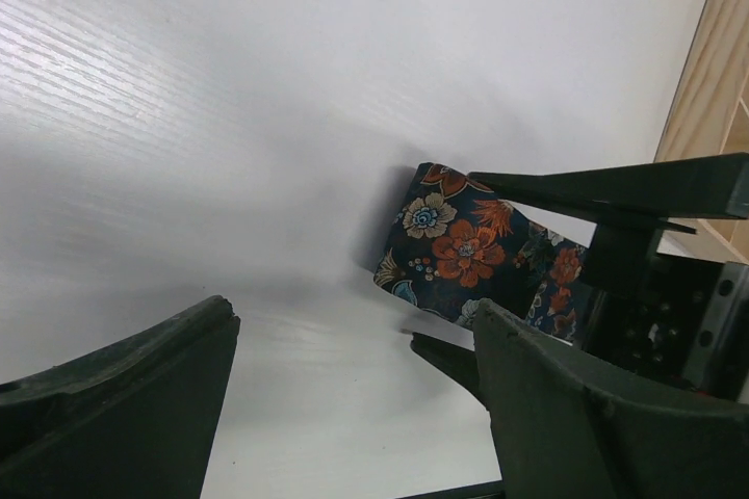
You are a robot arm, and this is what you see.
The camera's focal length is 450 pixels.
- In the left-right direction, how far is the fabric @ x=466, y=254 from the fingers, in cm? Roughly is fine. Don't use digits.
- five centimetres right
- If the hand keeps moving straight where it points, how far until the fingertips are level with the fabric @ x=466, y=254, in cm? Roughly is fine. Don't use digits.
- five centimetres
